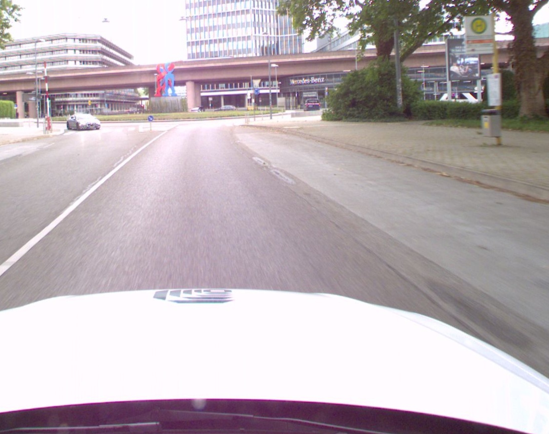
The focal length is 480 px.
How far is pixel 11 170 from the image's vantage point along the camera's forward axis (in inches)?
509

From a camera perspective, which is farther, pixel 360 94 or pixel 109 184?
pixel 360 94

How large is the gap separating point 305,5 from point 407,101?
29.8ft

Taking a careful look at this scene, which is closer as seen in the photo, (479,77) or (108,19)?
(108,19)

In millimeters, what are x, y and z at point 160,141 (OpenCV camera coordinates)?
(-5243, -3273, 21374)

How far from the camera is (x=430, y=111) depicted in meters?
31.1

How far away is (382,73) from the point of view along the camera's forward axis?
105 ft

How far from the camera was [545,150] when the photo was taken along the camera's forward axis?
12.3 metres

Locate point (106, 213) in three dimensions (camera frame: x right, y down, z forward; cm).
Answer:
(-250, -1, 697)

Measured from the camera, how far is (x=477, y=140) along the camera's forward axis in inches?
606

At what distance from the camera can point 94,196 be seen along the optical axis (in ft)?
26.9

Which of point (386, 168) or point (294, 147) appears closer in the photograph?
point (386, 168)

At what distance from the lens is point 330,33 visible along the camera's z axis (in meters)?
37.6

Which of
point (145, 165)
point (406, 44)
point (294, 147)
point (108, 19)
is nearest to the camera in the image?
point (145, 165)

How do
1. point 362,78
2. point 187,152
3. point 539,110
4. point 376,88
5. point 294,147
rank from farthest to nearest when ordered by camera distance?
point 362,78 → point 376,88 → point 539,110 → point 294,147 → point 187,152

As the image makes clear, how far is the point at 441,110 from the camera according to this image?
102 feet

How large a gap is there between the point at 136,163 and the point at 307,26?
93.9 feet

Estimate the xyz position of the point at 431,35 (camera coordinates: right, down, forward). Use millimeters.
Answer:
(10115, -11735, 32146)

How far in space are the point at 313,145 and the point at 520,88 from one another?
9.53 meters

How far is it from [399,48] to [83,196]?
3498 centimetres

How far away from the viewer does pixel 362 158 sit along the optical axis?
13700mm

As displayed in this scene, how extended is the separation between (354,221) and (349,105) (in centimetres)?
2939

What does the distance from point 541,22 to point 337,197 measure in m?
17.0
